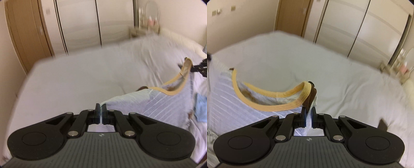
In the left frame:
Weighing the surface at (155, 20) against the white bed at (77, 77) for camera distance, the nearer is the white bed at (77, 77).
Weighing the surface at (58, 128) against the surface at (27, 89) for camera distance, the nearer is the surface at (58, 128).
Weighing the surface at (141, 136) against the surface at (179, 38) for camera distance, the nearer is the surface at (141, 136).
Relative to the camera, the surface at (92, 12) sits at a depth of 53.2 inches.
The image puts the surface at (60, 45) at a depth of 59.4 inches.
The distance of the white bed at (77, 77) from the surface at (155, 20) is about 69.3 inches.
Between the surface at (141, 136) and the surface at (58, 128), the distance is 2.5 inches.
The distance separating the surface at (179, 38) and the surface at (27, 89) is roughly 78.0 inches.
